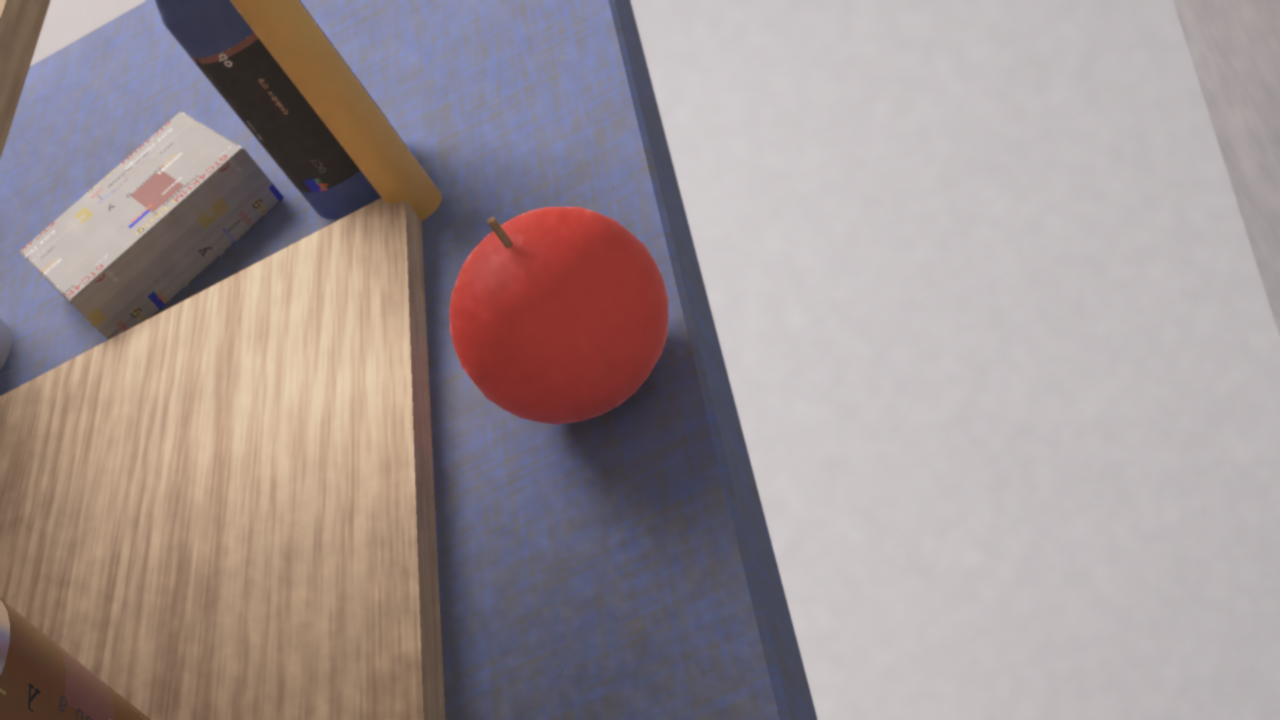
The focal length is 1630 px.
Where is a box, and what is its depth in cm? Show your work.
Position in the image: (152, 225)
Endpoints: (67, 300), (241, 148)
Apparent span = sqrt((241 - 67)**2 + (300 - 148)**2) = 231 px
True span ~ 9.0 cm
Depth = focal length * true span / apparent span = 1630 * 9.0 / 231 = 63.5 cm
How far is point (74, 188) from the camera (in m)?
0.780
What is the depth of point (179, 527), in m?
0.528
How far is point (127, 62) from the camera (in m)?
0.858
